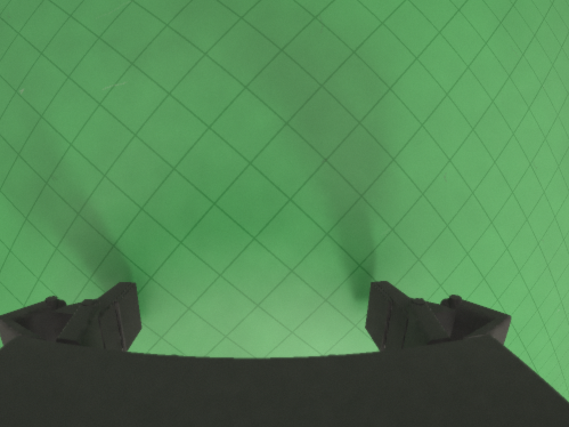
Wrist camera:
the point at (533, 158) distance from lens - 13 centimeters.
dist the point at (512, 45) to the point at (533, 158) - 6 centimeters.
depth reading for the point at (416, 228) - 13 centimeters.
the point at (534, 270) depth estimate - 14 centimeters.
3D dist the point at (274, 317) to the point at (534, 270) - 15 centimeters.
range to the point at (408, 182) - 13 centimeters.
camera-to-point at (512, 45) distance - 12 centimeters.
